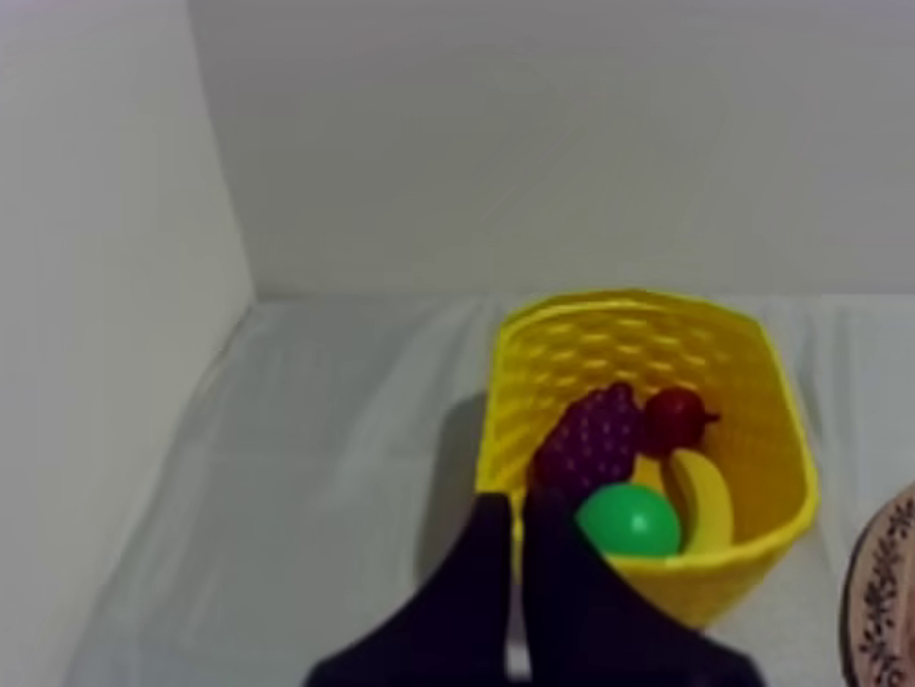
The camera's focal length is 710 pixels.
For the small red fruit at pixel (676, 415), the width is 5 cm.
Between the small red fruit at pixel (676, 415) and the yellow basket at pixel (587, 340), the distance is 9 cm.
